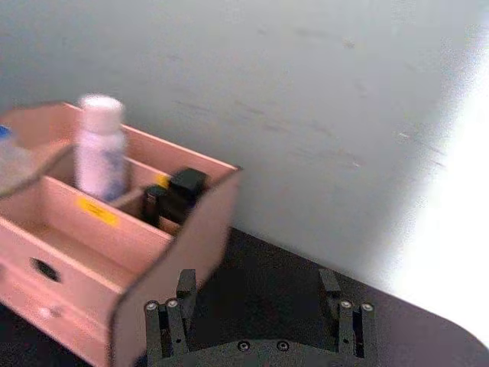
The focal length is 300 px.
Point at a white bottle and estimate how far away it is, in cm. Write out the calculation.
Pixel: (102, 150)
Endpoints: (76, 148), (125, 148)
Size in the image = 125 - 76 = 49 px
Actual size ≈ 4.4 cm
Depth = focal length × actual size / size in the image = 300 × 4.4 / 49 = 26.9 cm
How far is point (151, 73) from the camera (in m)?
0.46
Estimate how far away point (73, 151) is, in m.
0.33
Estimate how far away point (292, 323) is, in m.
0.33
